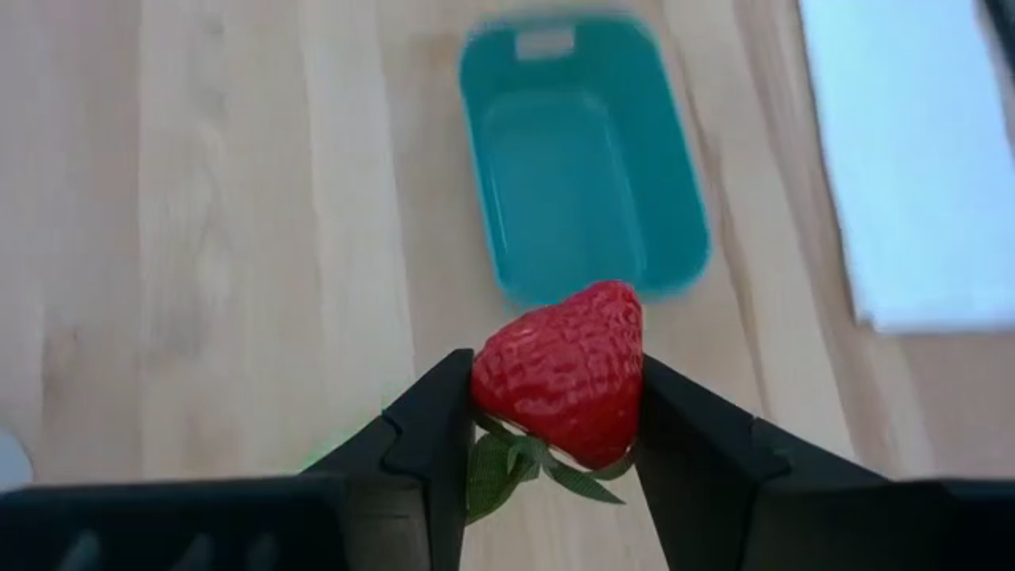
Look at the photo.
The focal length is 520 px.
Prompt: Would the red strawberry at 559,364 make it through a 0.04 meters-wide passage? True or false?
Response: true

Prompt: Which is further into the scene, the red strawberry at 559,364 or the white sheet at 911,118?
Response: the white sheet

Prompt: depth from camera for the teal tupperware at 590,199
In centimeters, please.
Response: around 30.5 centimeters

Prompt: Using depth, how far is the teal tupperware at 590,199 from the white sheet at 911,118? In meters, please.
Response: around 0.221 meters

